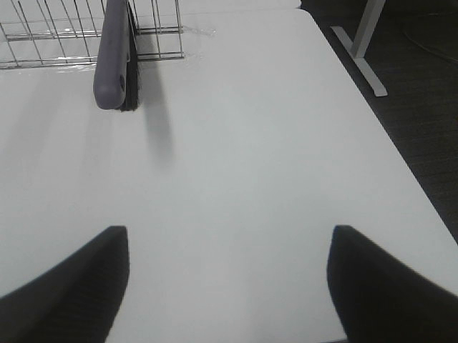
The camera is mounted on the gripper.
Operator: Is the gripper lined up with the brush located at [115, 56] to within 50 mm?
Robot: no
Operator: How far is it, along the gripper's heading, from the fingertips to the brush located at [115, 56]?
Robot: 27.9 cm
